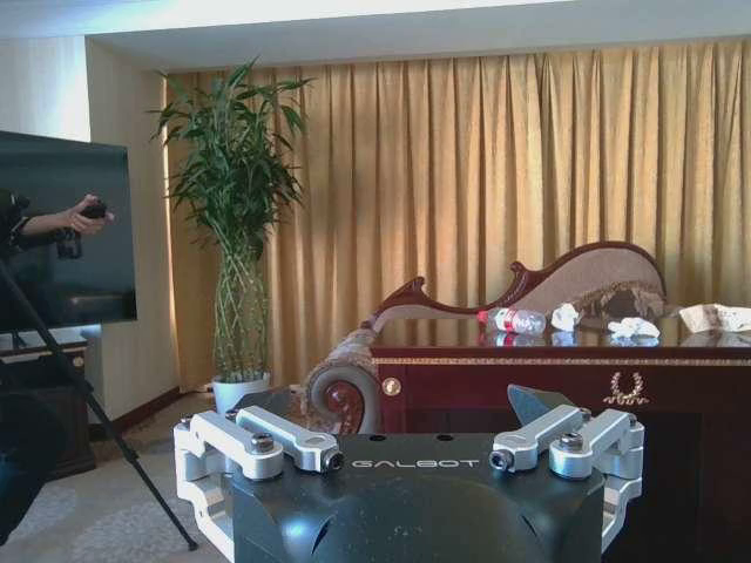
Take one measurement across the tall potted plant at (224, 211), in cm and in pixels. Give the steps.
Real size: about 140.8 cm
Edges: (214, 328), (237, 68)
Size in the image = sqrt((237 - 214)^2 + (328 - 68)^2) = 261 px
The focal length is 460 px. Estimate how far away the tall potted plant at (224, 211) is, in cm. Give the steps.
Depth = focal length * real size / size in the image = 460 * 140.8 / 261 = 248.2 cm
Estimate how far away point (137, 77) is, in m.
2.985
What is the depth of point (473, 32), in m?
2.628
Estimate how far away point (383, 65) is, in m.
3.165
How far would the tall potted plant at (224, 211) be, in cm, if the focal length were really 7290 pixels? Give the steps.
Depth = focal length * real size / size in the image = 7290 * 140.8 / 261 = 3932.7 cm
